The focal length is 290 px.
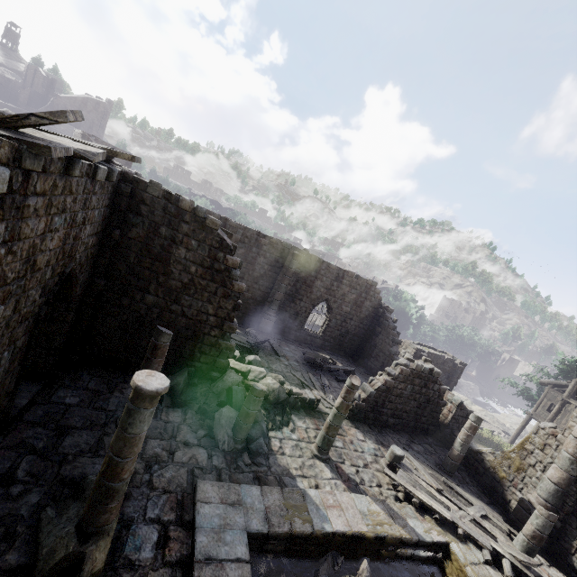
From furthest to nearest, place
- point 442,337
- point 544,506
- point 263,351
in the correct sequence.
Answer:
point 442,337
point 263,351
point 544,506

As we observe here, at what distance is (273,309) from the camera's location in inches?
861

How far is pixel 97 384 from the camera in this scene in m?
9.88

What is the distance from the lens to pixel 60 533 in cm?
524

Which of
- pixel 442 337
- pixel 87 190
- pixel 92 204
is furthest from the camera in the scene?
pixel 442 337

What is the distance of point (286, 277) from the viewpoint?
21453mm

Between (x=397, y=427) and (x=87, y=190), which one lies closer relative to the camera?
(x=87, y=190)

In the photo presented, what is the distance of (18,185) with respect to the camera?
4488mm

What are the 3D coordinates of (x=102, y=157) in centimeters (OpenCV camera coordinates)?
(-392, -276, 608)

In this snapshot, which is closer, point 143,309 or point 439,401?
point 143,309

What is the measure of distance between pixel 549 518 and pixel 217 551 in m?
11.2

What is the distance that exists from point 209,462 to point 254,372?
4.66 meters

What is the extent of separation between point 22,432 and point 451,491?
15.0 meters

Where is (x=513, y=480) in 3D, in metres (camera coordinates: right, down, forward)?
(10.22, 8.70, 13.10)

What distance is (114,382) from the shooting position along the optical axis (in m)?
10.3

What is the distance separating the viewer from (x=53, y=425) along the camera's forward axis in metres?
7.82

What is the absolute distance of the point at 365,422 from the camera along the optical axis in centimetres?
1507

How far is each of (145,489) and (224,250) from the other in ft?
24.6

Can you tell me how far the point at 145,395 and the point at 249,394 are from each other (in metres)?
5.23

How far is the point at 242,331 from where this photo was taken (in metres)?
20.4

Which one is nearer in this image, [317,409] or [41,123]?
[41,123]

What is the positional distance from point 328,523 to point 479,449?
440 inches

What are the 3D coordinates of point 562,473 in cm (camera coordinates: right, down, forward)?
(1075, 728, 1134)
